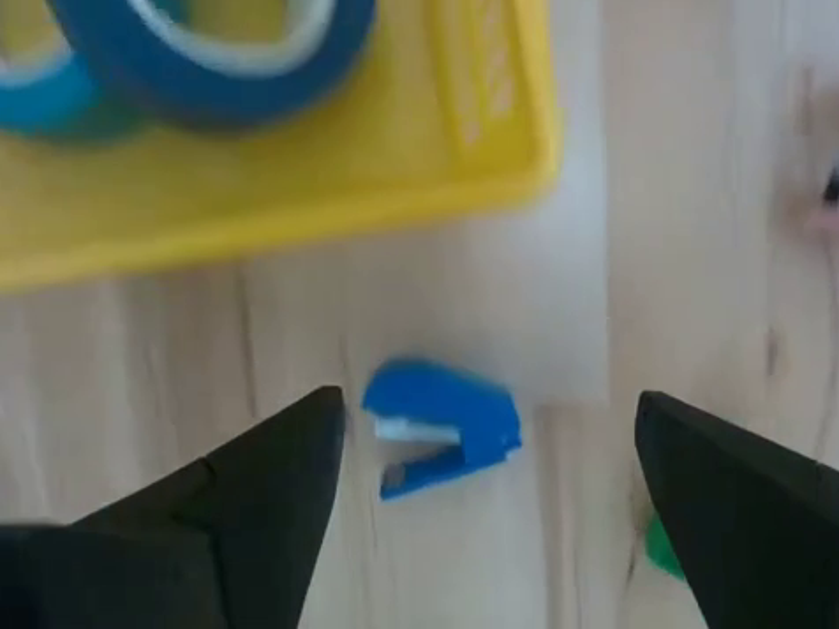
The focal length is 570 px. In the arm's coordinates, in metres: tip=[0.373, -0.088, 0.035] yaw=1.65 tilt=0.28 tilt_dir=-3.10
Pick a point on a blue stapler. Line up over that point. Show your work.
Blue stapler: pixel (430, 402)
Where the gripper would land: (477, 376)
Error right in the image ~ -0.013 m
Error up in the image ~ -0.006 m
Image right, in the arm's axes = (cos(yaw), sin(yaw)) = (cos(1.65), sin(1.65)) = (-0.079, 0.997)
Image up, in the arm's axes = (-sin(yaw), cos(yaw)) = (-0.997, -0.079)
Move = error right * image right + error up * image up = -0.013 * (-0.079, 0.997) + (-0.006) * (-0.997, -0.079) = (0.007, -0.012) m
Target = tip + move = (0.373, -0.088) + (0.007, -0.012) = (0.380, -0.100) m
Distance to move = sqrt(0.007**2 + (-0.012)**2) = 0.014 m
Already lined up (within 0.02 m)? 0.014 < 0.02, so yes
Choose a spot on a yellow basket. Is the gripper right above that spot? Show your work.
Yellow basket: pixel (7, 212)
Where the gripper would land: (477, 376)
Error right in the image ~ -0.123 m
Error up in the image ~ 0.042 m
Image right, in the arm's axes = (cos(yaw), sin(yaw)) = (cos(1.65), sin(1.65)) = (-0.079, 0.997)
Image up, in the arm's axes = (-sin(yaw), cos(yaw)) = (-0.997, -0.079)
Move = error right * image right + error up * image up = -0.123 * (-0.079, 0.997) + 0.042 * (-0.997, -0.079) = (-0.032, -0.126) m
Target = tip + move = (0.373, -0.088) + (-0.032, -0.126) = (0.341, -0.214) m
Distance to move = sqrt((-0.032)**2 + (-0.126)**2) = 0.130 m
Lined up (within 0.02 m)? 0.130 >= 0.02, so no
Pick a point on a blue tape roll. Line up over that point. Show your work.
Blue tape roll: pixel (36, 97)
Where the gripper would land: (477, 376)
Error right in the image ~ -0.096 m
Error up in the image ~ 0.064 m
Image right, in the arm's axes = (cos(yaw), sin(yaw)) = (cos(1.65), sin(1.65)) = (-0.079, 0.997)
Image up, in the arm's axes = (-sin(yaw), cos(yaw)) = (-0.997, -0.079)
Move = error right * image right + error up * image up = -0.096 * (-0.079, 0.997) + 0.064 * (-0.997, -0.079) = (-0.056, -0.101) m
Target = tip + move = (0.373, -0.088) + (-0.056, -0.101) = (0.317, -0.189) m
Distance to move = sqrt((-0.056)**2 + (-0.101)**2) = 0.115 m
Already lined up (within 0.02 m)? 0.115 >= 0.02, so no
